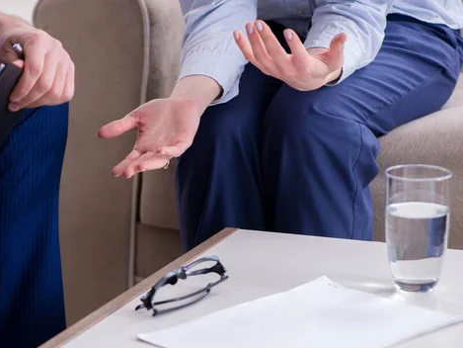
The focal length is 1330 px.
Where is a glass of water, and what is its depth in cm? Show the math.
Location: (417, 223)
Edge pixels: (415, 291), (418, 164)
Size in the image = sqrt((418 - 415)**2 + (291 - 164)**2) = 127 px
Real size ~ 15.1 cm
Depth = focal length * real size / size in the image = 1330 * 15.1 / 127 = 158.1 cm
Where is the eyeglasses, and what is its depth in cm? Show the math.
Location: (184, 276)
Edge pixels: (135, 309), (222, 265)
Size in the image = sqrt((222 - 135)**2 + (309 - 265)**2) = 97 px
Real size ~ 11.7 cm
Depth = focal length * real size / size in the image = 1330 * 11.7 / 97 = 160.4 cm
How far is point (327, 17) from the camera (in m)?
2.19
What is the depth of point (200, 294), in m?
1.58
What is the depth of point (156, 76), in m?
2.48
